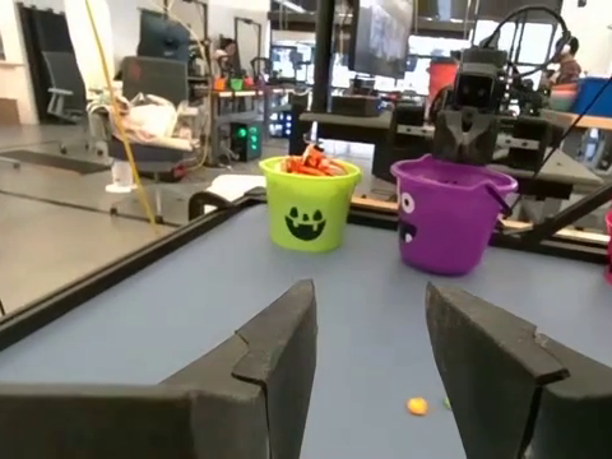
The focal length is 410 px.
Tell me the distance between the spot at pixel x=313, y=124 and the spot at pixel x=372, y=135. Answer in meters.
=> 0.175 m
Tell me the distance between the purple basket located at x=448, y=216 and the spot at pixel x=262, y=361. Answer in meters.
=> 0.477 m
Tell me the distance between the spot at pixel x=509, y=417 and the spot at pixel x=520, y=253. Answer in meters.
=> 0.665 m
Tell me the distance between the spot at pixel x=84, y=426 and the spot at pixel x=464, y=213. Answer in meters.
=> 0.510 m
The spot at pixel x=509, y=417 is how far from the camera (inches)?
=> 2.5 in
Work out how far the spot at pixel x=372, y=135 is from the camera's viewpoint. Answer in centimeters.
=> 109.8 cm
